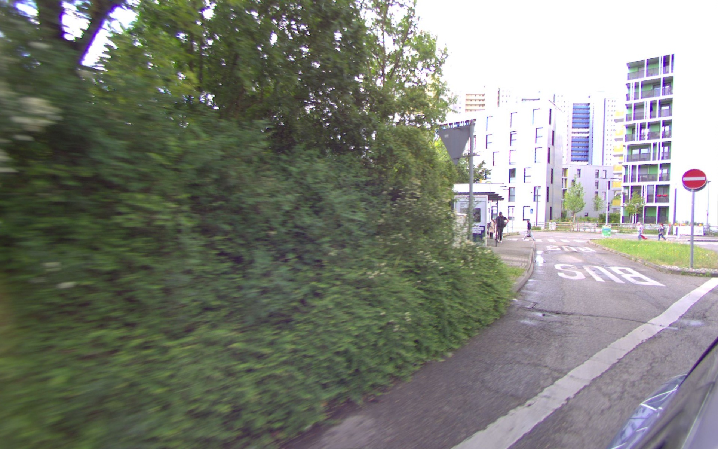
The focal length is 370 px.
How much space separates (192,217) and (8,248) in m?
1.45

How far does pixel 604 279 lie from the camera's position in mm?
9419

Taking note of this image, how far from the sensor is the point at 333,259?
4.15 metres

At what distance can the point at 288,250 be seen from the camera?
3.95 meters

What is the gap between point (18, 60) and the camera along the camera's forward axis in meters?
2.07

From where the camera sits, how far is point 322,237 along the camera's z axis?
3889 millimetres

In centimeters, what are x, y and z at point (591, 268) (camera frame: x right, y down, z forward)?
(743, 144, 1162)

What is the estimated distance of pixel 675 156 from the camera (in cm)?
4916

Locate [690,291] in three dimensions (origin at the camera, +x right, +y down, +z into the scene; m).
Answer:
(7.10, 1.45, 7.83)

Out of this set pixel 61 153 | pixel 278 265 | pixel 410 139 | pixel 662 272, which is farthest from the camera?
pixel 662 272

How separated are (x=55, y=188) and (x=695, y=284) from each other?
1204 centimetres

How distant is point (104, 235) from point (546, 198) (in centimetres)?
5971

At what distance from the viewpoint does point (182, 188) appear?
3530 millimetres

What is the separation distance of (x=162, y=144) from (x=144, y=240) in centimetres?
85

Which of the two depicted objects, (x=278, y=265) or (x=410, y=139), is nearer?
(x=278, y=265)

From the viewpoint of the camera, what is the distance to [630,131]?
54.1m

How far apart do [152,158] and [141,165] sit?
1.04ft

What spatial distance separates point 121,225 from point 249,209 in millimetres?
1491

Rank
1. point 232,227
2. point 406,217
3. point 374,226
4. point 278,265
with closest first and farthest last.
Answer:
1. point 232,227
2. point 278,265
3. point 406,217
4. point 374,226

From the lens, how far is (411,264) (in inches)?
183

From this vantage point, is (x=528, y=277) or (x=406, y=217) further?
(x=528, y=277)

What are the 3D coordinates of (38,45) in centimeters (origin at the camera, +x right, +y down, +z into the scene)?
(-156, -83, 184)

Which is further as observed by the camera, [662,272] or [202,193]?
[662,272]
